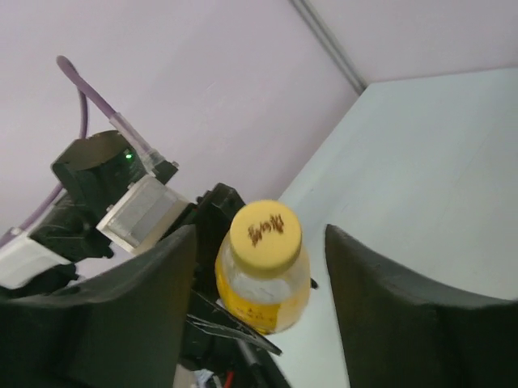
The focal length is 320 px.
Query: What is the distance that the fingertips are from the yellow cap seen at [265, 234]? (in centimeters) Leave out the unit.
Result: 1.5
